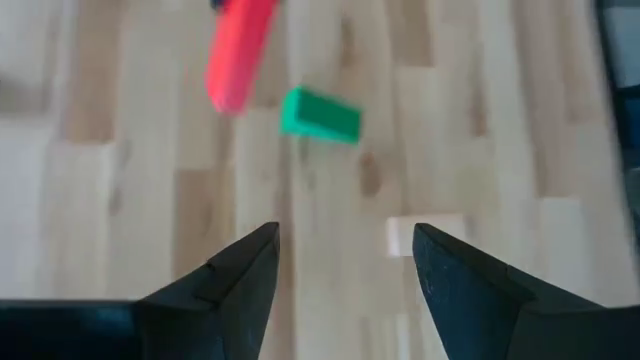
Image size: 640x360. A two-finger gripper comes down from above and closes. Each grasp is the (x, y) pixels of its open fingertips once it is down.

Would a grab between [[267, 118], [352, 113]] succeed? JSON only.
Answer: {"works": false, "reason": "slips"}

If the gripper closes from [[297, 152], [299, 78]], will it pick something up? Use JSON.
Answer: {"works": true}

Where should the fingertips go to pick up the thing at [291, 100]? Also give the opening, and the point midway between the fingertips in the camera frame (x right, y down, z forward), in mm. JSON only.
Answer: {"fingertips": [[317, 148], [325, 88]], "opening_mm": 52, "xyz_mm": [0, -52, 262]}

